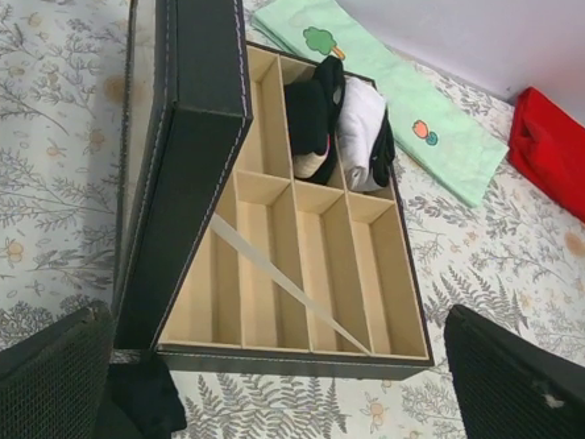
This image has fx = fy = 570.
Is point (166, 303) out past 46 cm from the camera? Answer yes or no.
no
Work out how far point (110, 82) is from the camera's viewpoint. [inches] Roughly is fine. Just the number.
22
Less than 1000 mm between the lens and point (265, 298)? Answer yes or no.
yes
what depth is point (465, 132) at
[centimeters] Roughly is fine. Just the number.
77
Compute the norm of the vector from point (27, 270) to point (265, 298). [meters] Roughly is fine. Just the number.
0.20
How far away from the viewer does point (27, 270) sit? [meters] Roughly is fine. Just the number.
0.42
